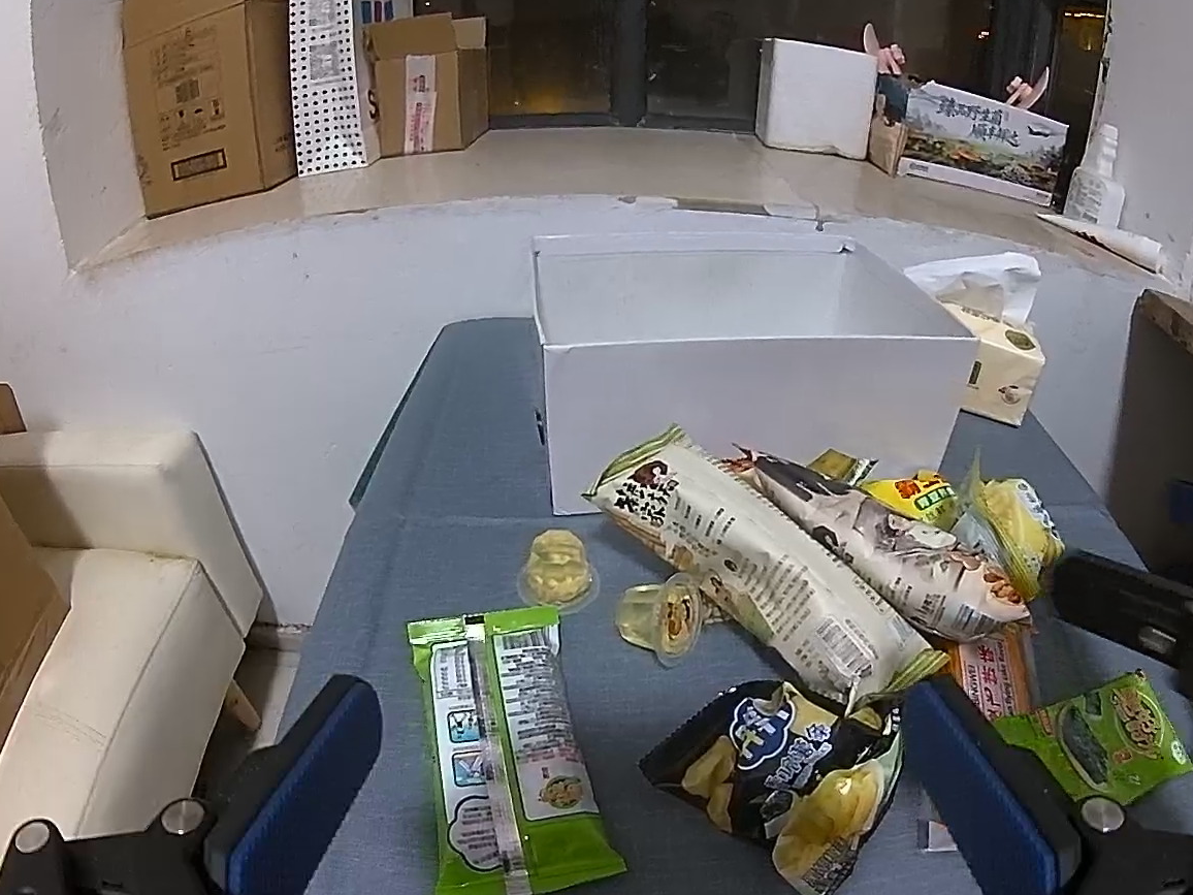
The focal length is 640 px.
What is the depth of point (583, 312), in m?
0.528
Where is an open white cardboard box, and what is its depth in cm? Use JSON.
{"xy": [741, 401], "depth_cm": 36.8}
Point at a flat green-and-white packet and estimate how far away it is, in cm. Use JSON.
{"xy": [507, 752], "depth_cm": 26.0}
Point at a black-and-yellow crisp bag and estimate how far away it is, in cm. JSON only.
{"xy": [793, 777], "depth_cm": 22.8}
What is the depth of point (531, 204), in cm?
55.8
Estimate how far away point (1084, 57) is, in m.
0.709
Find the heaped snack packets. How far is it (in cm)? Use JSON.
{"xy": [813, 566], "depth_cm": 27.8}
